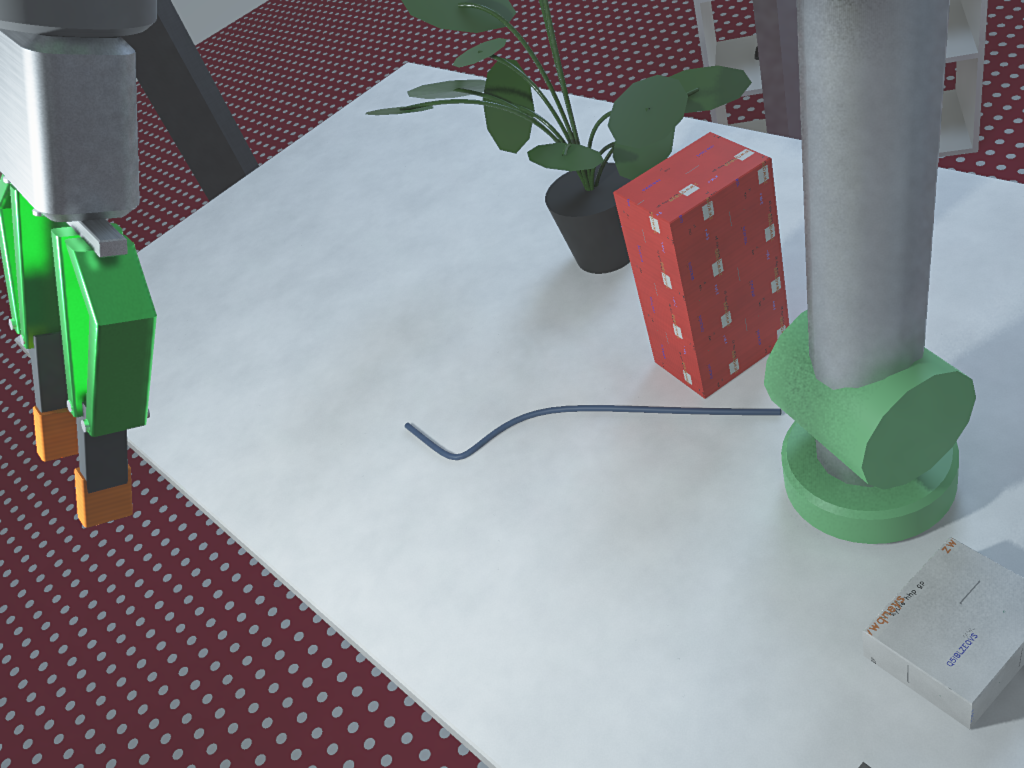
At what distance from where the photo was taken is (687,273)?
0.686 meters

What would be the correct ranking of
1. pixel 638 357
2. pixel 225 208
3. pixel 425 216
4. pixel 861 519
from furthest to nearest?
pixel 225 208 → pixel 425 216 → pixel 638 357 → pixel 861 519

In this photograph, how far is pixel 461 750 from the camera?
5.377 feet

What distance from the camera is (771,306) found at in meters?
0.757

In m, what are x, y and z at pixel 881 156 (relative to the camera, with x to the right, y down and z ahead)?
(0.181, -0.111, 0.461)

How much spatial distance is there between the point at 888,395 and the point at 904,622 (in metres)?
0.136

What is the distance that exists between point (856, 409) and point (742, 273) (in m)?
0.186

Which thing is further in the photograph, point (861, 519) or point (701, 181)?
point (701, 181)

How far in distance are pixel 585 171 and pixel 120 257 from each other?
611mm

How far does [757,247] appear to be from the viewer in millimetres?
713

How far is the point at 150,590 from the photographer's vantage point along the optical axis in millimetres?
2119

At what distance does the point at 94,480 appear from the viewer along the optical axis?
36.6 cm

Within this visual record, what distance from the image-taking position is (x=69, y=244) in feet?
1.028

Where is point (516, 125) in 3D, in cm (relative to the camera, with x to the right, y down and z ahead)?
(0.4, -24.1, 87.8)

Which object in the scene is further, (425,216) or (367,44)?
(367,44)

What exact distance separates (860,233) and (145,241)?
3.224m

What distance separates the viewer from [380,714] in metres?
1.733
